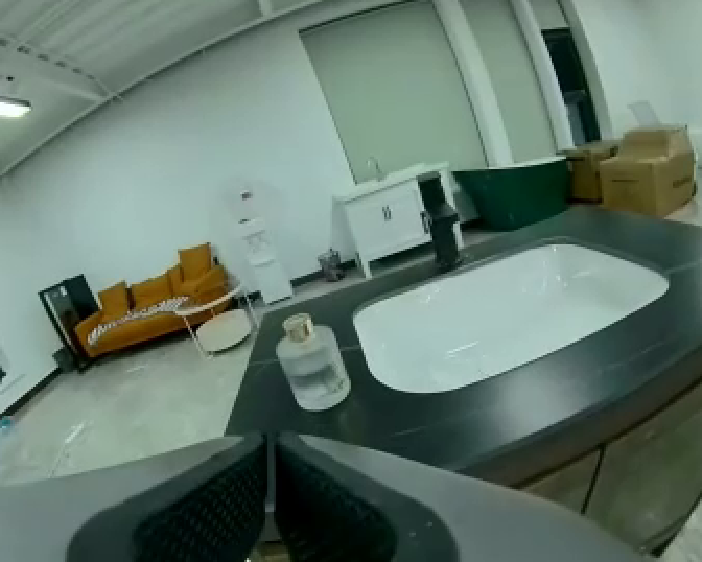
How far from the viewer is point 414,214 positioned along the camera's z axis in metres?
3.00

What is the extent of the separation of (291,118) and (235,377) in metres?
2.58

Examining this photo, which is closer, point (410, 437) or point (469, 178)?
point (410, 437)

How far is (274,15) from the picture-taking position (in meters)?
2.53

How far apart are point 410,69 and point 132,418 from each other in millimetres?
4268

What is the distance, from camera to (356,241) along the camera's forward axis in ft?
9.83

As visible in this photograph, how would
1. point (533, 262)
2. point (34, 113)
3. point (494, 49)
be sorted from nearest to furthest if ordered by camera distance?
1. point (533, 262)
2. point (34, 113)
3. point (494, 49)

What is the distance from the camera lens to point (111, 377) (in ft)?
8.26

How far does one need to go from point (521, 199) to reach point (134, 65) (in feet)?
13.52

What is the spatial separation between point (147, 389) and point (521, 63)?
5.31m

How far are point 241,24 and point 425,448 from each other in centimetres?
366.6

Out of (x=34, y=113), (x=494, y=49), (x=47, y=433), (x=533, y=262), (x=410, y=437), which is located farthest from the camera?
(x=494, y=49)

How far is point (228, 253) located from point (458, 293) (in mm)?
3141

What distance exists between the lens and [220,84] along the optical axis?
280.8 centimetres

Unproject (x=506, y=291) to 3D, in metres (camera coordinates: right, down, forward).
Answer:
(0.285, 0.018, 0.576)

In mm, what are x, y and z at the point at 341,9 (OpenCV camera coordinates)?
(51, -2889, 2820)

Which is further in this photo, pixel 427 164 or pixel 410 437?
pixel 427 164

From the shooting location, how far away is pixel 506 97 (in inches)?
134.79

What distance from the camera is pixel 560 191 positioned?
303.7 cm

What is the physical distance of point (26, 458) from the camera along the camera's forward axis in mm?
1477

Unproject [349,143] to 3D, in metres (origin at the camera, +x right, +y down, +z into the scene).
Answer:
(0.029, -1.462, 3.255)

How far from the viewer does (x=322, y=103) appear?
305.4 cm

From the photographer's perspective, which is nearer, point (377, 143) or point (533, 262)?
point (533, 262)
